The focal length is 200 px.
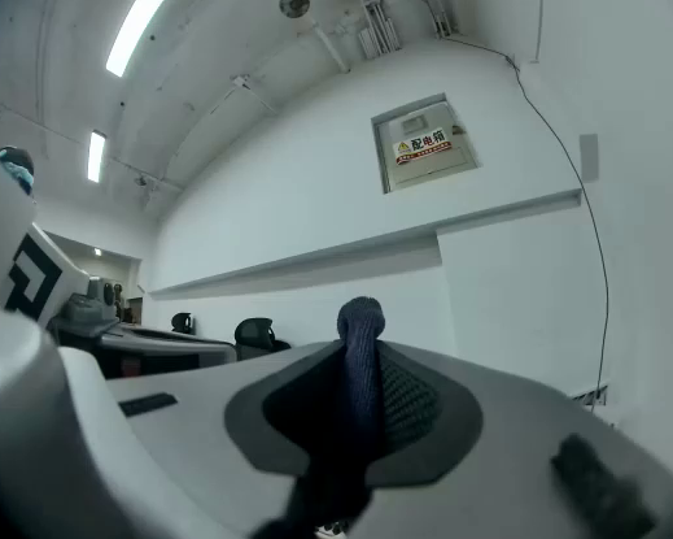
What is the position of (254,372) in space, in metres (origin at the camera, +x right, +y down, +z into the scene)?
(-0.033, 0.041, 0.073)

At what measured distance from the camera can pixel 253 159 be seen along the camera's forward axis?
1.522 meters

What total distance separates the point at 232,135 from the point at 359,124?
1.722 m

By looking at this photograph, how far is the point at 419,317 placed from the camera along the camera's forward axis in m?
0.843

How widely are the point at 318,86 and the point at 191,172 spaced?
2.202 m

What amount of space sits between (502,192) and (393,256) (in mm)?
565

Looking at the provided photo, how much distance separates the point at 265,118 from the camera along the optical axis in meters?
1.621

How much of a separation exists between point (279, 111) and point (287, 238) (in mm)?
1415

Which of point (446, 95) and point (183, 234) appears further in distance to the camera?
point (183, 234)

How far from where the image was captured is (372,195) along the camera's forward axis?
862 millimetres

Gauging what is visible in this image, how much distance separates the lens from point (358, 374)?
0.091 m

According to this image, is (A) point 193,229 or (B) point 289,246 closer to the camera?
(B) point 289,246

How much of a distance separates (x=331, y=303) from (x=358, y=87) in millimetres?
1489

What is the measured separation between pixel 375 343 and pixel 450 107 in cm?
124.4

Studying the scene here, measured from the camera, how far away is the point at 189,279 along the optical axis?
1791 millimetres

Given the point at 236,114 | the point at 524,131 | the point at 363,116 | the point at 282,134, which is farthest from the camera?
the point at 236,114

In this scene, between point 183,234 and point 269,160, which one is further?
point 183,234

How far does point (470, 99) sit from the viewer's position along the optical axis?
63.9cm

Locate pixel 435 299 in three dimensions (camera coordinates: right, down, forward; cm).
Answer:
(43.8, 14.3, 81.5)

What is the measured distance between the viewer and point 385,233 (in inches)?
31.68

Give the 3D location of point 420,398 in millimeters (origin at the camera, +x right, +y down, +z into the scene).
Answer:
(31, 50, 65)

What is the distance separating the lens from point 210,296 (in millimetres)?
1820

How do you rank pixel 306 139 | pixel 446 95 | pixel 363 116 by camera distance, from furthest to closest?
pixel 306 139 > pixel 363 116 > pixel 446 95
